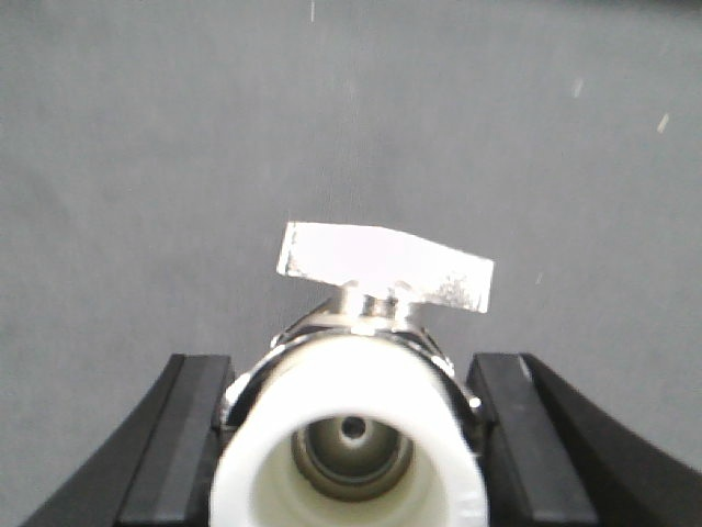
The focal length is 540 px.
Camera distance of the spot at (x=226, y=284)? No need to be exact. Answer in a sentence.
The spot at (x=226, y=284) sits about 18 inches away.
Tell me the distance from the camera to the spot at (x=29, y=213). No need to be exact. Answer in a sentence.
Its depth is about 19 inches.
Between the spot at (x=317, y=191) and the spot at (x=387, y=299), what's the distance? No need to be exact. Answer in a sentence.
It's about 16 inches.
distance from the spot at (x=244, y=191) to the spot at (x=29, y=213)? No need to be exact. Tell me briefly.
About 7 inches.
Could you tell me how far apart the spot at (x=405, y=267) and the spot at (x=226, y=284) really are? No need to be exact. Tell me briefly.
Approximately 13 inches.
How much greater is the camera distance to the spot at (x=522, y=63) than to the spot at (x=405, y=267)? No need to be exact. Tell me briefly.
Looks like 19 inches.
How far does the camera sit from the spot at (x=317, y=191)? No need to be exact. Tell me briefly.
About 20 inches.
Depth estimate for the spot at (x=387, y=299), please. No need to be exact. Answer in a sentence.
The depth is 5 inches.
